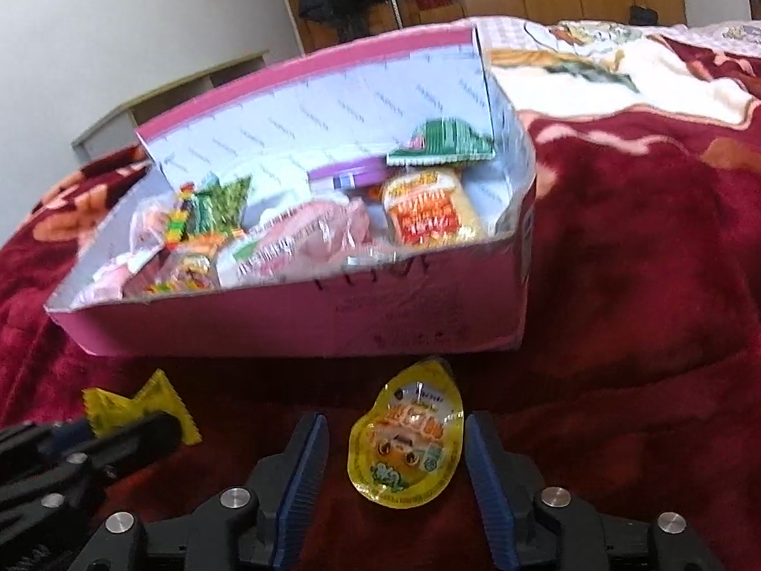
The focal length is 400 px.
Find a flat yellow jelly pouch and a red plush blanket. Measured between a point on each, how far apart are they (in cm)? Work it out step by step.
Flat yellow jelly pouch: pixel (404, 447), depth ≈ 12.1 cm
Red plush blanket: pixel (690, 304), depth ≈ 11.7 cm
Difference across the image ≈ 11.3 cm
Depth difference = 12.1 - 11.7 = 0.4 cm
Straight-line distance = √(difference across the image² + depth difference²) = √(11.3² + 0.4²) = 11.3 cm
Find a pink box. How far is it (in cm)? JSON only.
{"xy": [300, 330], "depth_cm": 14.9}
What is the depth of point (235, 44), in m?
2.059
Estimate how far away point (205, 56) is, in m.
1.813
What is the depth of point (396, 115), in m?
0.238
